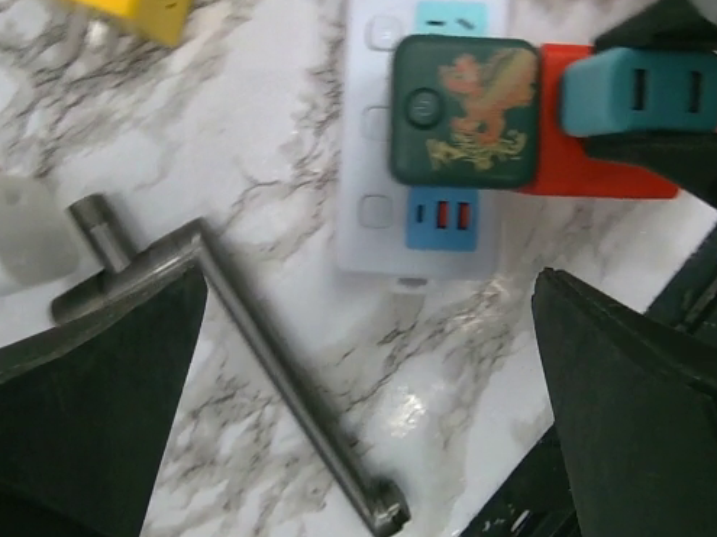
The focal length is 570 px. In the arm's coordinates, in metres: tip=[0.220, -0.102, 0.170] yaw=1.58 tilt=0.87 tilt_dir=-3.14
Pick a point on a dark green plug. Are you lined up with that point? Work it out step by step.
Dark green plug: at (464, 91)
Spot straight below the gripper: (380, 252)
Offset right in the image ~ 0.033 m
Offset up in the image ~ 0.064 m
Image right, in the arm's axes = (cos(yaw), sin(yaw)) = (cos(1.58), sin(1.58)) = (-0.009, 1.000)
Image up, in the arm's axes = (-sin(yaw), cos(yaw)) = (-1.000, -0.009)
Move = offset right * image right + offset up * image up = 0.033 * (-0.009, 1.000) + 0.064 * (-1.000, -0.009) = (-0.064, 0.032) m
Goal = tip + move = (0.220, -0.102) + (-0.064, 0.032) = (0.156, -0.070) m
Length of the move = sqrt((-0.064)**2 + 0.032**2) = 0.072 m
Lined up (within 0.02 m)? 0.072 >= 0.02, so no
